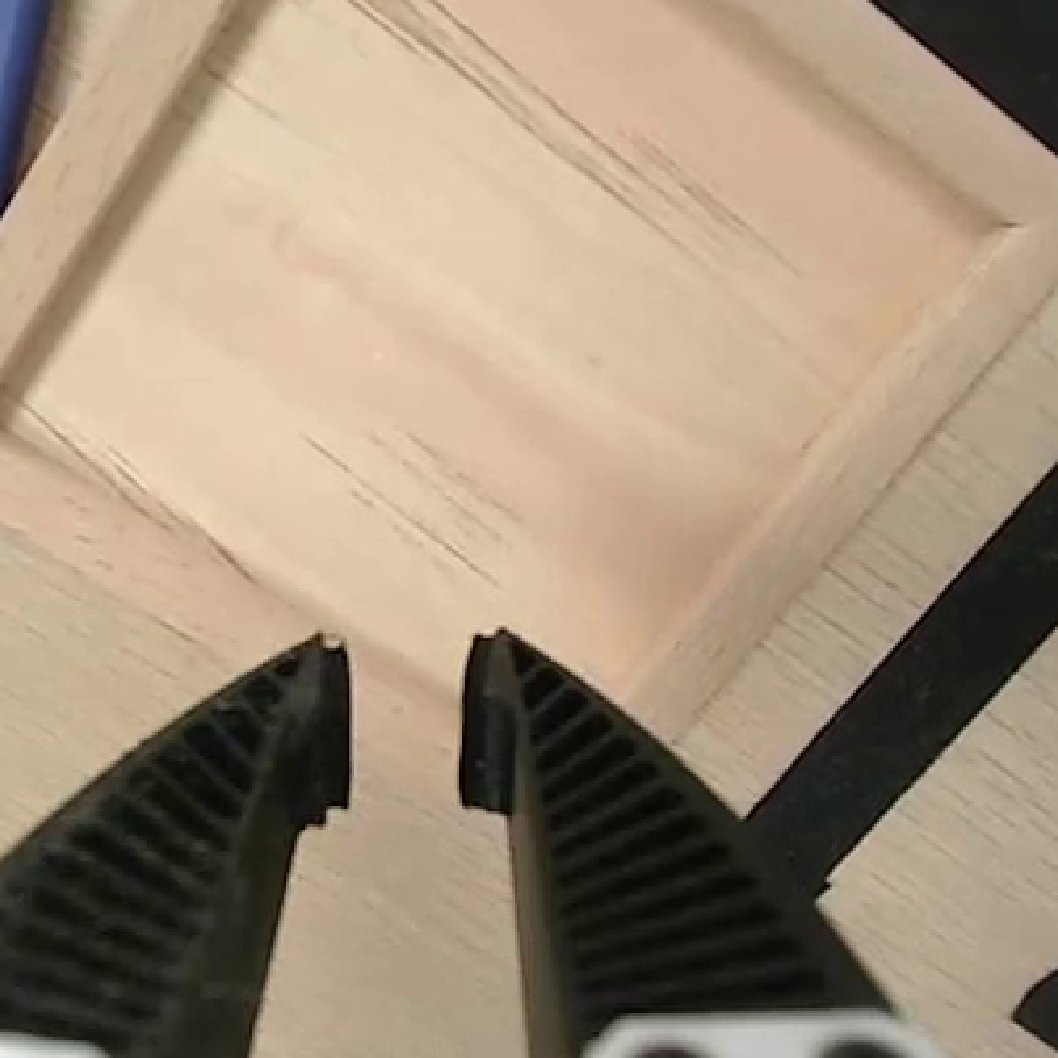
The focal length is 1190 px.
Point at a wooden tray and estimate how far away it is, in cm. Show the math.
Location: (544, 266)
Endpoints: (113, 60), (864, 507)
Apparent size = sqrt((864 - 113)**2 + (507 - 60)**2) = 874 px
Physical size ~ 12.1 cm
Distance = focal length * physical size / apparent size = 1190 * 12.1 / 874 = 16.5 cm
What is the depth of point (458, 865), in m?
0.20
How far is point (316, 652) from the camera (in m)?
0.13
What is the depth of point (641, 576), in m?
0.18
